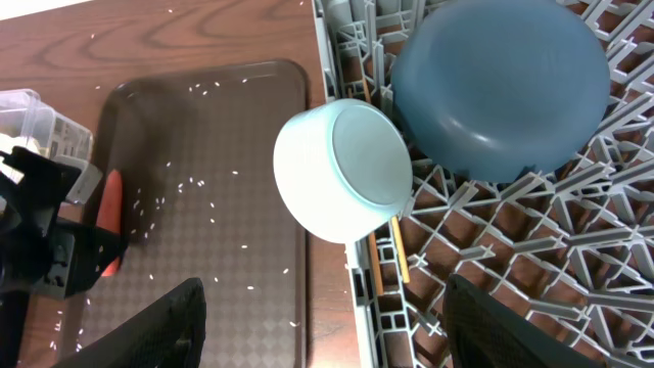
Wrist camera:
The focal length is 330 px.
the surface at column 386, row 319 camera distance (m):
0.334
the surface at column 270, row 96 or the surface at column 273, row 341 farther away:
surface at column 270, row 96
the surface at column 25, row 287 depth (from camera) (m):
0.300
camera-to-surface at column 30, row 215 distance (m):
0.302
the surface at column 198, row 232 observed depth (m):
0.405
lens-to-surface at column 405, row 272 distance (m):
0.331
